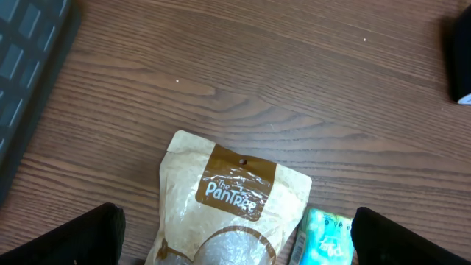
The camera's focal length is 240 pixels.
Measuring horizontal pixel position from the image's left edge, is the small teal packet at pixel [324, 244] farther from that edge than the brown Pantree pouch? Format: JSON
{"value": "yes"}
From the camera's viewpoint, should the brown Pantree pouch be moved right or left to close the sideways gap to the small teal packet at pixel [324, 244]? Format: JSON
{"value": "right"}
